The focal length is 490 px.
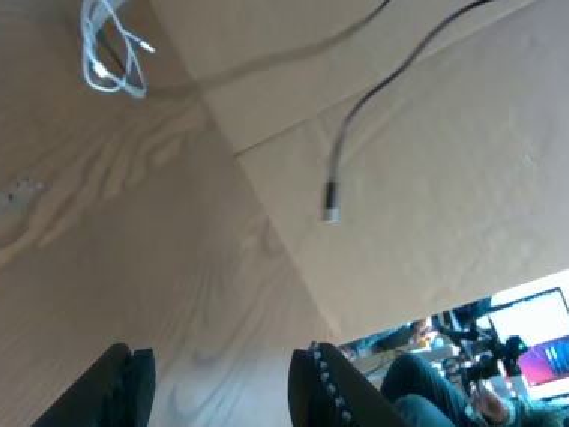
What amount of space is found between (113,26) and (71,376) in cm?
47.3

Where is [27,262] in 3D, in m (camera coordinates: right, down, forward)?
(-0.197, 0.038, 0.354)

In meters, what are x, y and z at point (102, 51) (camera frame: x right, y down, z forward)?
(-0.226, -0.201, 0.579)

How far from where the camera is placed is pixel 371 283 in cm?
90.6

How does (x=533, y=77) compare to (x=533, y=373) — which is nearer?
(x=533, y=77)

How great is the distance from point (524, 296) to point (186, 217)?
247.1 centimetres

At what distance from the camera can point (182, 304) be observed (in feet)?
1.724

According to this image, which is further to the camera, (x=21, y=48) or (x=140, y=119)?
(x=140, y=119)

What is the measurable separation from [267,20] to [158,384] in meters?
0.574

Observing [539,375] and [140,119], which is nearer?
[140,119]

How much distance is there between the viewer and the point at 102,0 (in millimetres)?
631

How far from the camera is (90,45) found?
558 mm

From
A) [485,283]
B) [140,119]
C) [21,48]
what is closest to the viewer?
[21,48]

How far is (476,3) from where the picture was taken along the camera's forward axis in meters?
0.720

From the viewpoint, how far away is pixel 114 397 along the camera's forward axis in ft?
0.236

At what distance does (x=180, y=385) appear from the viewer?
1.552 feet

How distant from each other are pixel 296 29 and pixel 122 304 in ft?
1.727

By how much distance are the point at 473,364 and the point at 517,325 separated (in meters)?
0.551

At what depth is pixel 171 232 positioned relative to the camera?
0.567 meters

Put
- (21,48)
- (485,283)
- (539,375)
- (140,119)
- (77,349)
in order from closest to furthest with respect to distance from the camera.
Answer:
1. (77,349)
2. (21,48)
3. (140,119)
4. (485,283)
5. (539,375)

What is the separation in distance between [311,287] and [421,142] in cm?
32.7

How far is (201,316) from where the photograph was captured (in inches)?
21.91

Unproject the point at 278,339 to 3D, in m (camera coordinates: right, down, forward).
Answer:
(-0.011, 0.183, 0.726)
